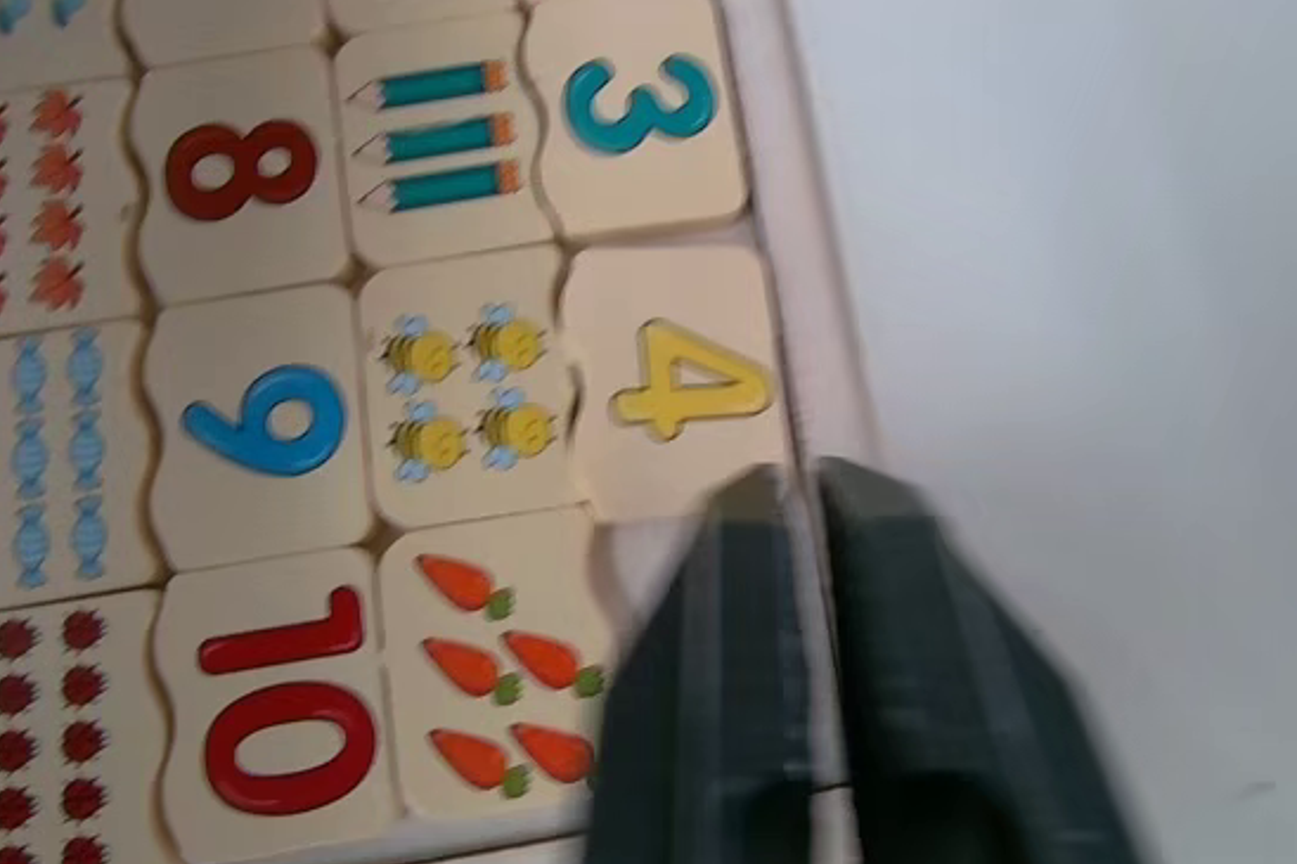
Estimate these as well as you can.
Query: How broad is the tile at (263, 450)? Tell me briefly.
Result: I'd estimate 26 millimeters.
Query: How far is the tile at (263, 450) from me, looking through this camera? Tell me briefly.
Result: Estimated at 121 millimeters.
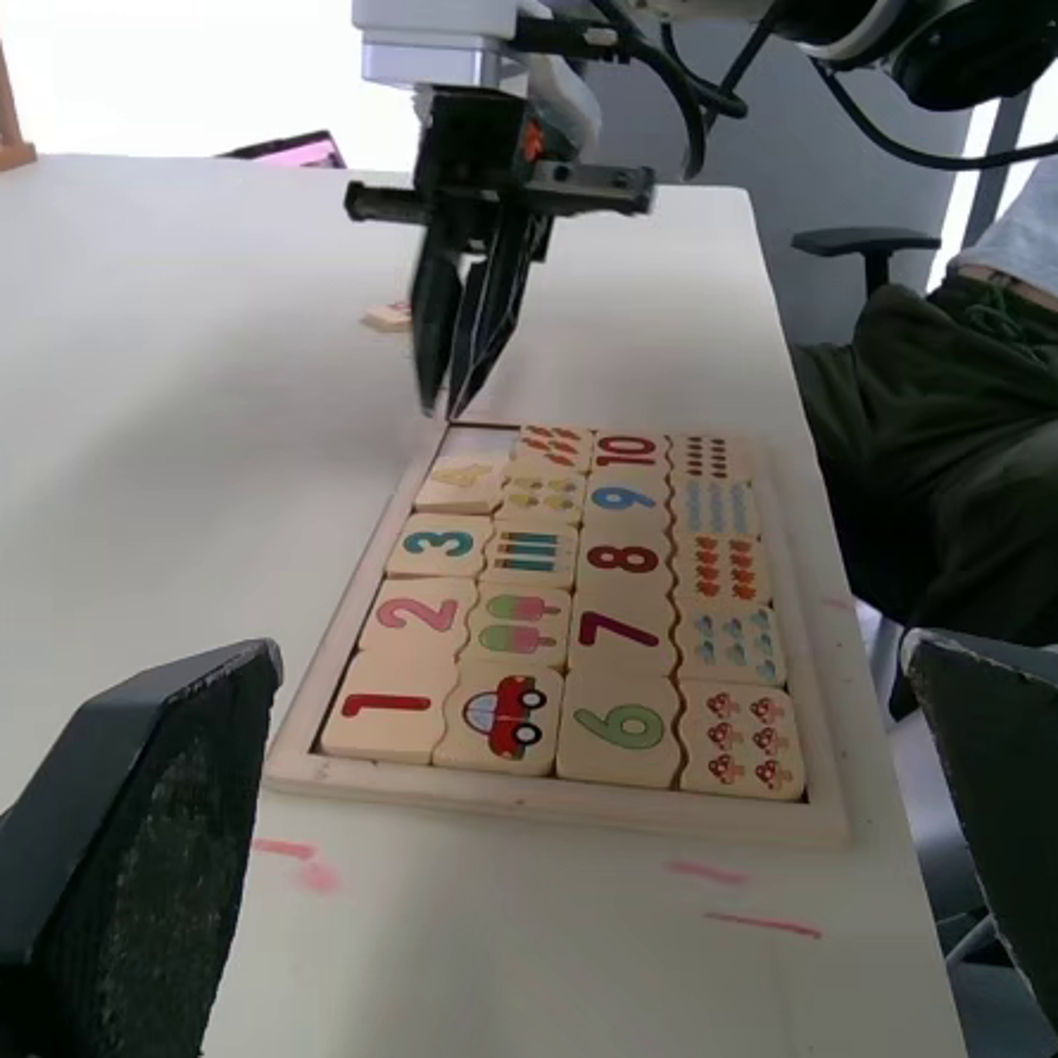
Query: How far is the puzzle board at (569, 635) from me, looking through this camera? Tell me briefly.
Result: Estimated at 253 millimeters.
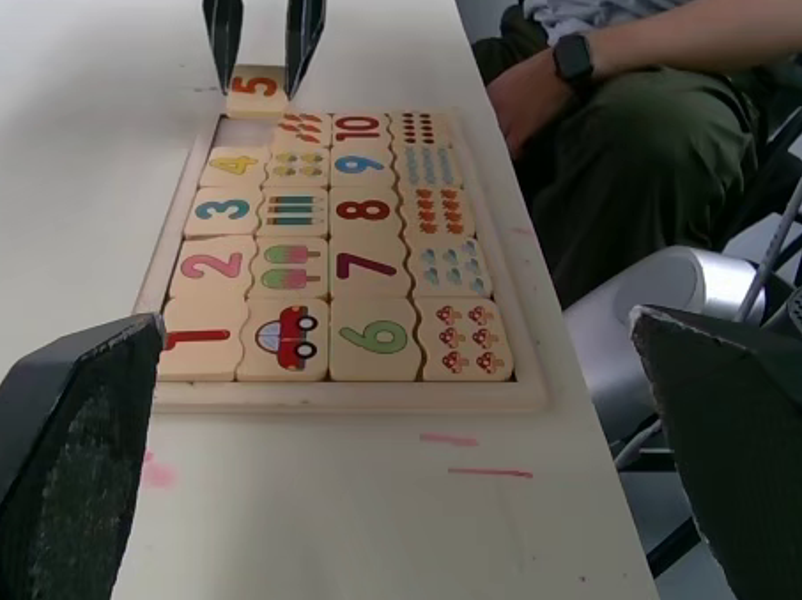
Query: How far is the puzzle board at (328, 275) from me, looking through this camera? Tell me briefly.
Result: Estimated at 249 millimeters.
